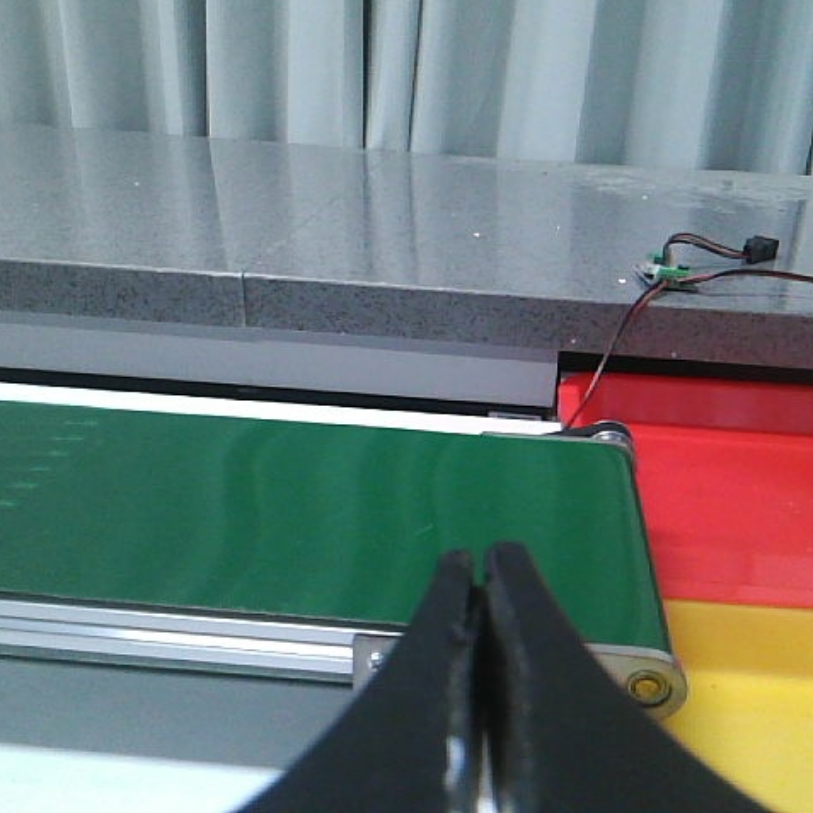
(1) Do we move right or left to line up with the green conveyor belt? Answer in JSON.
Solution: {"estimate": "left"}
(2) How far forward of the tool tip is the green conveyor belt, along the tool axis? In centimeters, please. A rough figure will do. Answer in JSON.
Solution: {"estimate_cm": 22}
